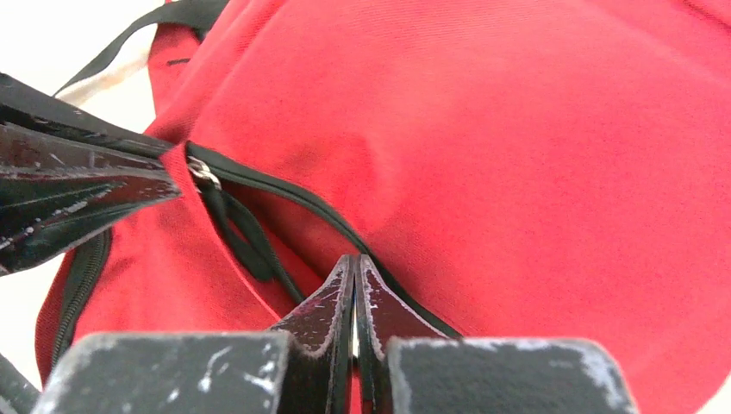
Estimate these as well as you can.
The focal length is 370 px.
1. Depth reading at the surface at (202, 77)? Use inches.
About 7.0 inches
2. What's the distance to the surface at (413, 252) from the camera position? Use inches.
About 6.4 inches
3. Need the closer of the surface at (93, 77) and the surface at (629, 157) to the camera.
The surface at (629, 157)
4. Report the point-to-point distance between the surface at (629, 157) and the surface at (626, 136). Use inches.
About 0.3 inches
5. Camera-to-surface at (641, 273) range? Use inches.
About 5.9 inches
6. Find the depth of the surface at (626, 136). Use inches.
About 6.0 inches
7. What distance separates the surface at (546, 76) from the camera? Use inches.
About 6.2 inches
